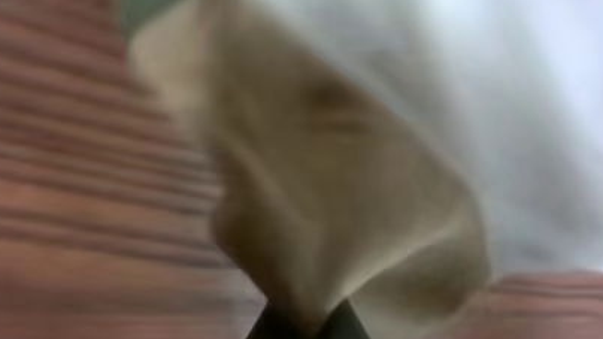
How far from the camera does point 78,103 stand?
14.6 centimetres

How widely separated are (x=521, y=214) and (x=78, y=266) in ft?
0.707

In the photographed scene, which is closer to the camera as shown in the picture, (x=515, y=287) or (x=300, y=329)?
(x=300, y=329)

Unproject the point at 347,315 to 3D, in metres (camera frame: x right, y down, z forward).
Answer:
(0.007, 0.023, 0.078)

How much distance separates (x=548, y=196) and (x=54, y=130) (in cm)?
24.0

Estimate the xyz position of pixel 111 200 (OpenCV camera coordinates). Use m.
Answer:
(-0.065, 0.010, 0.168)

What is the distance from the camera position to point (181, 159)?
6.65 inches

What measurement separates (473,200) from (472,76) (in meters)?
0.071

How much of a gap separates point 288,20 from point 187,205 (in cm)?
7.6

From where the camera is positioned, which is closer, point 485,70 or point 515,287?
point 485,70

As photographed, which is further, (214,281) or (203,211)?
(214,281)

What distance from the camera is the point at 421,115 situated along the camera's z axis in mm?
199

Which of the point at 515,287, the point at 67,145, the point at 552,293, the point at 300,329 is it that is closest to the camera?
the point at 300,329

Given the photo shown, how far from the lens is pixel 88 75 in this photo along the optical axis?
0.468ft

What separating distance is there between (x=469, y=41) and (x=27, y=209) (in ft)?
0.556

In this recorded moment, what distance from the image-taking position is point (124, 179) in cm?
16.6

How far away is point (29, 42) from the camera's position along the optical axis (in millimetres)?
132

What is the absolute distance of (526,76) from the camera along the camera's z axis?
8.20 inches

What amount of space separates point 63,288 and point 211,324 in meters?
0.065

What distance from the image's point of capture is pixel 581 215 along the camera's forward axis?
0.911 ft

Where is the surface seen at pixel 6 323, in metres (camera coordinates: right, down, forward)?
(-0.106, 0.055, 0.180)

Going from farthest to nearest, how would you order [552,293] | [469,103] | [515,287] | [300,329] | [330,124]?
[552,293] → [515,287] → [469,103] → [330,124] → [300,329]

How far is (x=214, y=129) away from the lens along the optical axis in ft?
0.540
